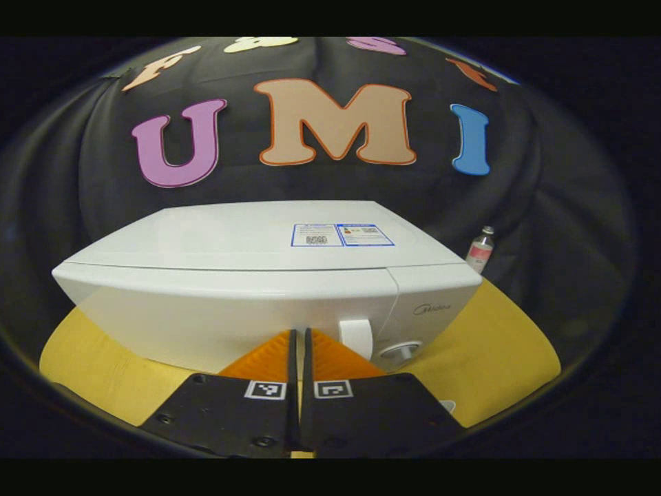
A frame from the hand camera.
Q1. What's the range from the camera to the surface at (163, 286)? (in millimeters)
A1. 111 mm from the camera.

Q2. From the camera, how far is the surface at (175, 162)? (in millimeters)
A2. About 416 mm from the camera.

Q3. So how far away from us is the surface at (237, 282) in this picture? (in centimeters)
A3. Its depth is about 12.4 cm.

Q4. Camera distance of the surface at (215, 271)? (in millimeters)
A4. Estimated at 133 mm.

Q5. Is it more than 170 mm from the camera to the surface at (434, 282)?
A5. No

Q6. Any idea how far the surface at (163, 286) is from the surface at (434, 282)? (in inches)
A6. ~7.1 in

